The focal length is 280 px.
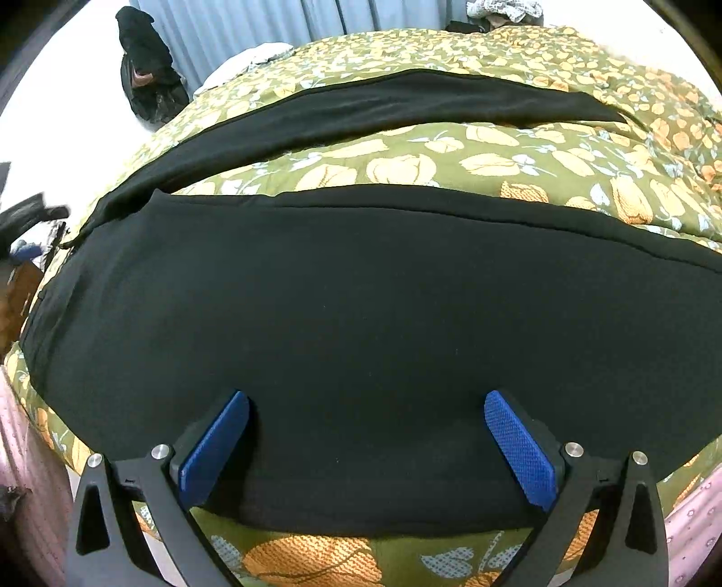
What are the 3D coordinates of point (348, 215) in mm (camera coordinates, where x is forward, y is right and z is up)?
(148, -10, 53)

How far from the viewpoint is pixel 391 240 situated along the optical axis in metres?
0.14

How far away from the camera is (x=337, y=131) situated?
0.765 ft

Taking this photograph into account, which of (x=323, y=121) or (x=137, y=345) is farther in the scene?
(x=323, y=121)

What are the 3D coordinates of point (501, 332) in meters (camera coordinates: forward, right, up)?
(0.109, 0.058, -0.009)

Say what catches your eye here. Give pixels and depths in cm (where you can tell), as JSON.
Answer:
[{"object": "floral bedspread", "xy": [519, 157]}, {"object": "black pants", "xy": [361, 316], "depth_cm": 11.9}]

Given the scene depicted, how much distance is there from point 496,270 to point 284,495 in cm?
13.3

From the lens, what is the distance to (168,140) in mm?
351

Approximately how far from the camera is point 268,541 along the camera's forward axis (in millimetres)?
78

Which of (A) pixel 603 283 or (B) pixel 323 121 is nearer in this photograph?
(A) pixel 603 283

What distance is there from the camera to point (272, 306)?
0.411ft

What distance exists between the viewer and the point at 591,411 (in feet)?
0.28

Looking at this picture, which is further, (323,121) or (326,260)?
(323,121)

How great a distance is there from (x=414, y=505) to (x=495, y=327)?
0.258 feet

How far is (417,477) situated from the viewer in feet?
0.28

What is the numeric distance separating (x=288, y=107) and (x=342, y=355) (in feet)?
1.03

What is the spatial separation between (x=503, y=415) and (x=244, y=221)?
0.565ft

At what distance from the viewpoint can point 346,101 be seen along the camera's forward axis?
9.78 inches
